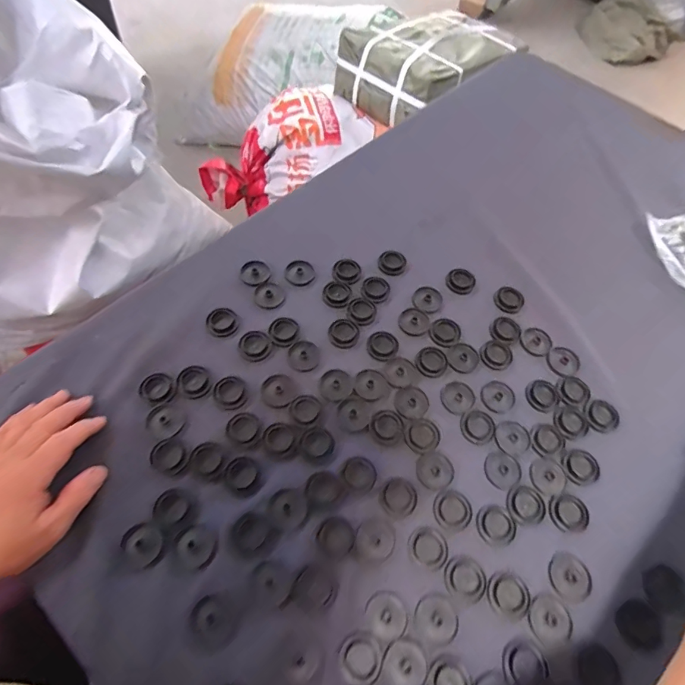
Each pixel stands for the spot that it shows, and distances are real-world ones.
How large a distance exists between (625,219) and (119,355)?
61.5cm

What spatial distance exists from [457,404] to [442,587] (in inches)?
6.36

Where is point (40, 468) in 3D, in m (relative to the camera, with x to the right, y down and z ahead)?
(-0.232, 0.097, 0.353)

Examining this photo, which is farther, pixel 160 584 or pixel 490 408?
pixel 490 408

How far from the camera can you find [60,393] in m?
0.414

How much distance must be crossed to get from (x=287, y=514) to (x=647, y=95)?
1.927 m

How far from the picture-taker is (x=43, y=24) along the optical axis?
508 millimetres

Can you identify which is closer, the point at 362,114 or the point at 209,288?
the point at 209,288

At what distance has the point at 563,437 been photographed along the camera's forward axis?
1.450 ft

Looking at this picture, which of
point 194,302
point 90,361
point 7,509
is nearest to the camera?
point 7,509

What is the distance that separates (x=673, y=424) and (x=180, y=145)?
131.5 cm

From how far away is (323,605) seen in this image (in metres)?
0.359

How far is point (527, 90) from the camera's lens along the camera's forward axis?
70.5cm

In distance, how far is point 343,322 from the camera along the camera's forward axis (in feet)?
1.602

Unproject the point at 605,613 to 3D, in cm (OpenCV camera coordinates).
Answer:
(20.9, 21.6, 36.5)

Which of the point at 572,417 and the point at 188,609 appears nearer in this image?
the point at 188,609

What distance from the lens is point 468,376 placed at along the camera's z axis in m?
0.466

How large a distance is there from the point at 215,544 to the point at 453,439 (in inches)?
8.98

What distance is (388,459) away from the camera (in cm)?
42.0

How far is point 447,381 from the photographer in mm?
461

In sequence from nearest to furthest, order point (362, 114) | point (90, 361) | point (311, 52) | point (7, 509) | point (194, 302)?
point (7, 509) < point (90, 361) < point (194, 302) < point (362, 114) < point (311, 52)

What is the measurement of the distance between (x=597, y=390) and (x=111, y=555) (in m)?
0.469

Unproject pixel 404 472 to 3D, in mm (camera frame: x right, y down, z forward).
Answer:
(56, 118, 416)
